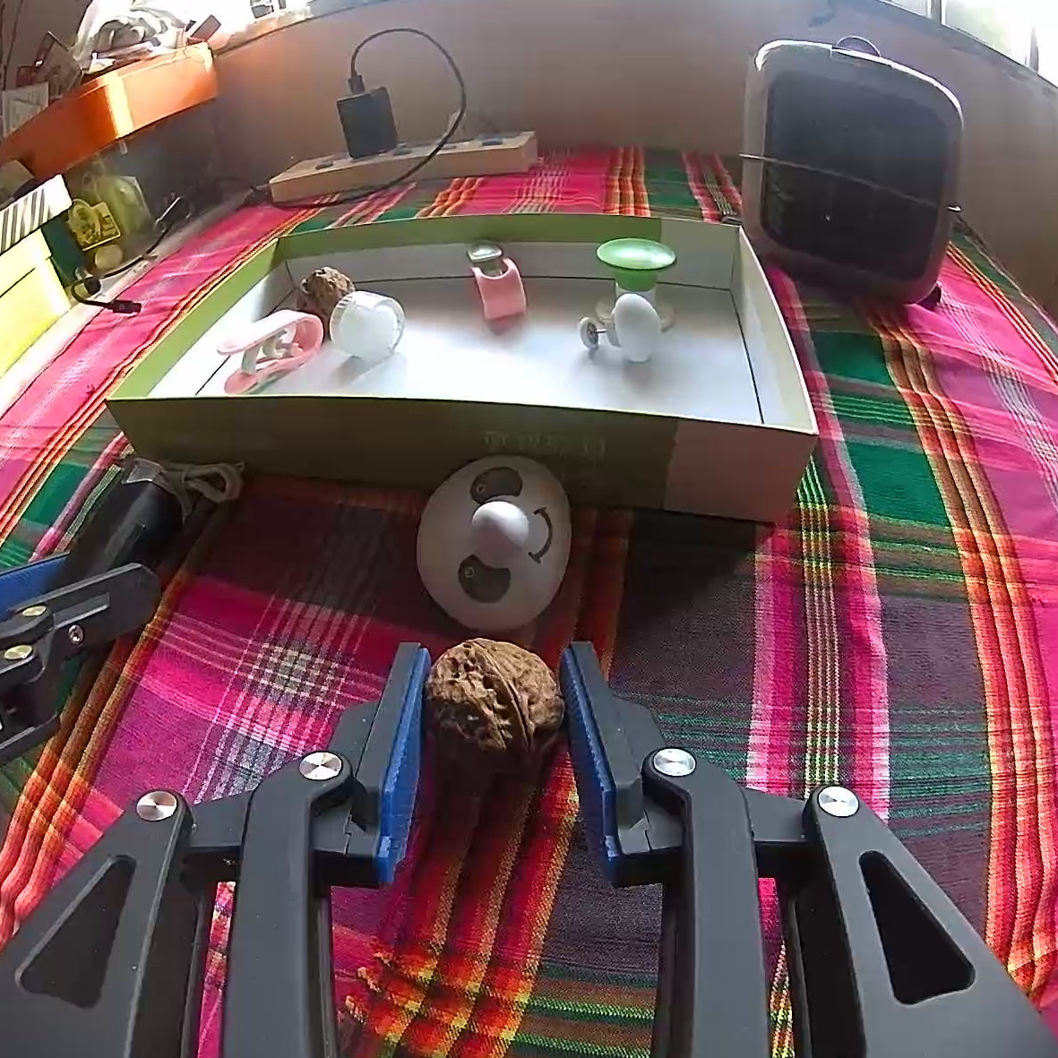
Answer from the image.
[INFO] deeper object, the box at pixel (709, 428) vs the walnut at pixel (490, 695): The box.
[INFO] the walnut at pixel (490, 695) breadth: 0.03 meters.
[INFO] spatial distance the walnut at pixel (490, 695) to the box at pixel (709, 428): 0.08 meters.
